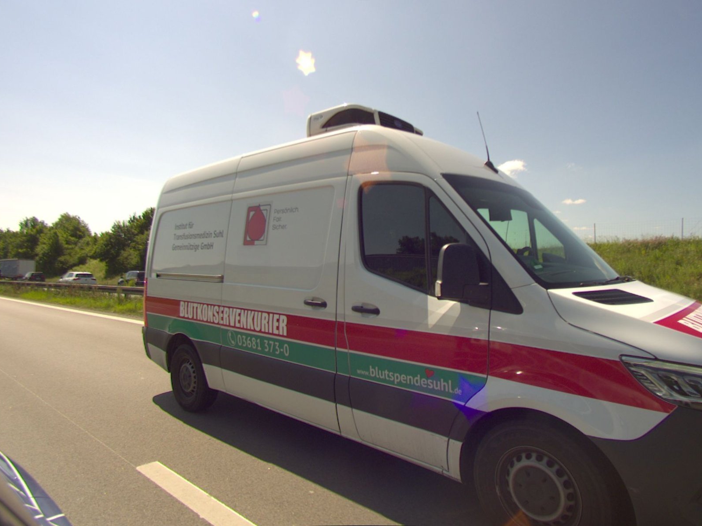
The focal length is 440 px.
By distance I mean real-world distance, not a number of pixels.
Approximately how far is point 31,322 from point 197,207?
472 inches

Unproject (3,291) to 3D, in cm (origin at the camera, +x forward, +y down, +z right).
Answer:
(3165, 192, -2442)

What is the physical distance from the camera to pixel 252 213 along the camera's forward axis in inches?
166

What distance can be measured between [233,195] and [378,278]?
1678 millimetres

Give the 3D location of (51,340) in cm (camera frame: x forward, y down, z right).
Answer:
(963, 162, -641)

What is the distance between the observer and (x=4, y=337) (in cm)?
1021

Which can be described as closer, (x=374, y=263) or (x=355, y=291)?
(x=355, y=291)

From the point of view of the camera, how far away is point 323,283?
3.67m

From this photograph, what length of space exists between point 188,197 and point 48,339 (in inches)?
291

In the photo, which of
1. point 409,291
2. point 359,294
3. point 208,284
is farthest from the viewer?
point 208,284

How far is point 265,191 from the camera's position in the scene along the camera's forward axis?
4.72m

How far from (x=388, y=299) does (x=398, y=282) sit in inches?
46.3

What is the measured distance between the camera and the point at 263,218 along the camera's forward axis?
4448 millimetres

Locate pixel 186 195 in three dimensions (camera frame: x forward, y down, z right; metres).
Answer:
(4.86, -0.72, -1.80)

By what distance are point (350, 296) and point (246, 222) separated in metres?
1.30

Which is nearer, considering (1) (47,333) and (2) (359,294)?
(2) (359,294)

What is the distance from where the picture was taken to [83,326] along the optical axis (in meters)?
12.1

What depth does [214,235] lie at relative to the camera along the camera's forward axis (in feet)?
13.8

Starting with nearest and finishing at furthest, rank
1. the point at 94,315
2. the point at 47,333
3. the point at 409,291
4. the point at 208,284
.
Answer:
the point at 409,291, the point at 208,284, the point at 47,333, the point at 94,315

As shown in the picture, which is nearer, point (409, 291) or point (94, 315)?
point (409, 291)

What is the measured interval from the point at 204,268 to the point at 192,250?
0.24 metres

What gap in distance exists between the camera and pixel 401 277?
4.74 metres

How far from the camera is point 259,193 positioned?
4.65 meters
